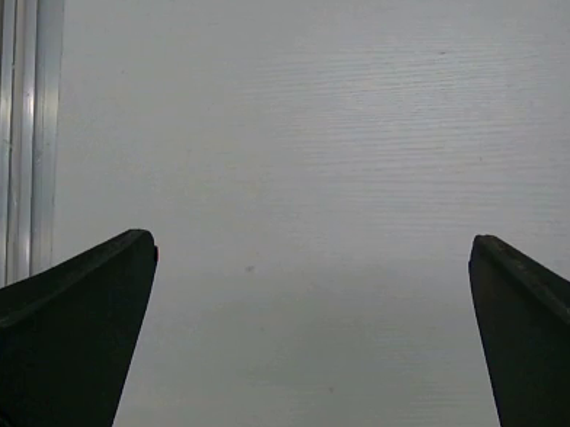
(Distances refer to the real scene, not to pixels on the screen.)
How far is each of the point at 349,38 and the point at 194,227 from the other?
18.7cm

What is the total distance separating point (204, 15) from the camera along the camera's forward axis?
1.472 feet

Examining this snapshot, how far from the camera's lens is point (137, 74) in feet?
1.486

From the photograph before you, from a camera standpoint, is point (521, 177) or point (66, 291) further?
point (521, 177)

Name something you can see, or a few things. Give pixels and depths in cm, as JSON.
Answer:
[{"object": "metal rail", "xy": [28, 44], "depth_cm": 46.9}]

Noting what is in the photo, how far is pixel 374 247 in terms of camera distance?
417 millimetres

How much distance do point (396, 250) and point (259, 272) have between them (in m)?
0.102

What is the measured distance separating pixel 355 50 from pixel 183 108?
14.0 centimetres

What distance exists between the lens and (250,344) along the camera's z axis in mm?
425

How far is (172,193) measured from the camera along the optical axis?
441mm

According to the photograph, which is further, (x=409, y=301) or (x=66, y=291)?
(x=409, y=301)

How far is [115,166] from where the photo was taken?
1.475ft

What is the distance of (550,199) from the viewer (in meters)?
0.401

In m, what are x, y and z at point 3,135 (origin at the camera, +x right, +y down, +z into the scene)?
(-0.223, -0.062, 0.467)

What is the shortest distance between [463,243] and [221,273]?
0.179m

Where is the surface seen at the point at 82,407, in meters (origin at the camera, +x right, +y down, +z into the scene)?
(-0.039, 0.038, 0.116)

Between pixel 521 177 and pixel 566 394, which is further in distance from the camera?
pixel 521 177

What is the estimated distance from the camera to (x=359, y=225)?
419 millimetres
